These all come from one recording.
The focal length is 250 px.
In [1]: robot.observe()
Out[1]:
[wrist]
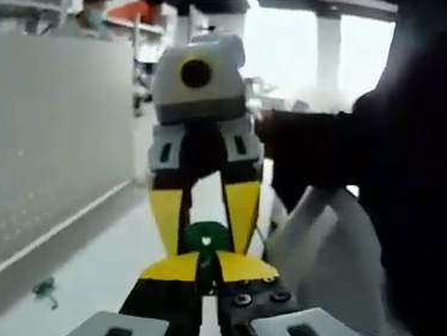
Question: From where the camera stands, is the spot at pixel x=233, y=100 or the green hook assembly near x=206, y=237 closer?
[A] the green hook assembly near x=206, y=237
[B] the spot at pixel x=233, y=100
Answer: A

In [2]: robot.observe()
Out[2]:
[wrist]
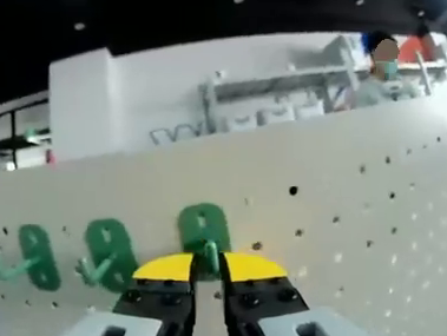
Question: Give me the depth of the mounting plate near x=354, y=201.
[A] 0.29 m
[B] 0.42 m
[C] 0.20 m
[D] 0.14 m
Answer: D

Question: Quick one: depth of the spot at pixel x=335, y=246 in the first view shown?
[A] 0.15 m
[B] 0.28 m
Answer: B

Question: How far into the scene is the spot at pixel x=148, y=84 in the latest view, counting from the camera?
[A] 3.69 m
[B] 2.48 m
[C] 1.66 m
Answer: B

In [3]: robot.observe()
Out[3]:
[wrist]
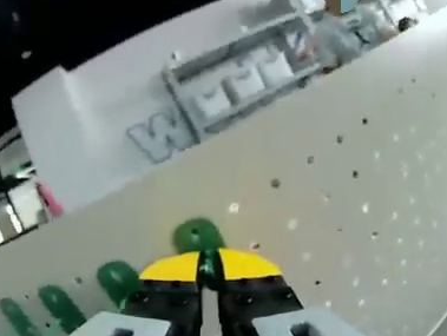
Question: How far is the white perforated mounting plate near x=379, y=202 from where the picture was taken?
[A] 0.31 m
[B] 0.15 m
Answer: B

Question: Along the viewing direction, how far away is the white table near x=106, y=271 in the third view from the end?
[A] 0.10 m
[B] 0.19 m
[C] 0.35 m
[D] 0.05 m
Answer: C

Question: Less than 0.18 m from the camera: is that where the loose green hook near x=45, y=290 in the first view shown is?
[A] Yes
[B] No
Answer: B

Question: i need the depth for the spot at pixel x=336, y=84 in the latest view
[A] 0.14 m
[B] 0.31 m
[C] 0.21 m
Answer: A

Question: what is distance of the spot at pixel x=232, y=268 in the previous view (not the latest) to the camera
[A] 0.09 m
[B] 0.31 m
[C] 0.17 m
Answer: A

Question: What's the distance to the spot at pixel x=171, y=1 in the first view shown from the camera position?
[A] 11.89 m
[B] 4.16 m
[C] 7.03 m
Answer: B

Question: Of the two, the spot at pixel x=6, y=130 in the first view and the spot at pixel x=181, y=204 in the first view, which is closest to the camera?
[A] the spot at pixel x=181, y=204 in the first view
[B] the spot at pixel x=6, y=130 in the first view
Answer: A

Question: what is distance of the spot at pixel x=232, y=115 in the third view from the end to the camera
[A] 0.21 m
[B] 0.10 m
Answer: A

